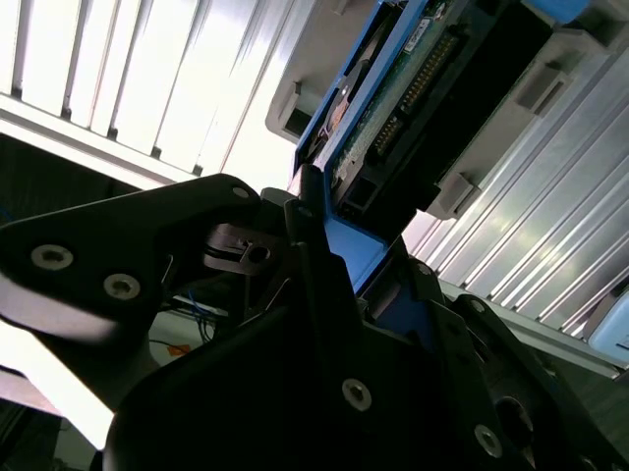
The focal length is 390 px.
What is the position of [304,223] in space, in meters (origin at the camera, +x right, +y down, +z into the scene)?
(-0.003, -0.003, 0.108)

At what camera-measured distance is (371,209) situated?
5.23 inches

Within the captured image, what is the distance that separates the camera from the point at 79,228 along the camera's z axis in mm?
76

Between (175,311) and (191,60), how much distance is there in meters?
1.157

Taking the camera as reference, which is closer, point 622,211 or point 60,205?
point 622,211

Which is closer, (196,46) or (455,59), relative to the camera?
(455,59)

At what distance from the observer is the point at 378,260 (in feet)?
0.446

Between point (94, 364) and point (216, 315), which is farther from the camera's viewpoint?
point (216, 315)

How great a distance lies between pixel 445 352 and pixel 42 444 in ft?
7.196

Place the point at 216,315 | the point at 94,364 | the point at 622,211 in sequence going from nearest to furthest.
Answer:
the point at 94,364
the point at 622,211
the point at 216,315

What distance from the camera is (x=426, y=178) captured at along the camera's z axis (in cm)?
12.6

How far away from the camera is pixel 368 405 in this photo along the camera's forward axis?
65 mm

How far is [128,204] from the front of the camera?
0.088m

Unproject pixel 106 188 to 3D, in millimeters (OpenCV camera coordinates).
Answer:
(-676, -145, 1261)

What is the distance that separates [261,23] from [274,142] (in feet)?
0.320

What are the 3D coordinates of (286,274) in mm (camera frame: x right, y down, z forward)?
(-7, 10, 96)

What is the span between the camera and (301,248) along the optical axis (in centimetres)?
9.5

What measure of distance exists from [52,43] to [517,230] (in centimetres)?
46.1

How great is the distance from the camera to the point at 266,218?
0.385 ft

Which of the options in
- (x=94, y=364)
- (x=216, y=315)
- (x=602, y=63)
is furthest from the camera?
(x=216, y=315)

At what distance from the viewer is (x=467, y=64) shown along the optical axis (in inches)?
4.45

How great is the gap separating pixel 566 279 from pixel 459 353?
44.4 cm

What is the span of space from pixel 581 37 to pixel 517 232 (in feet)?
0.640
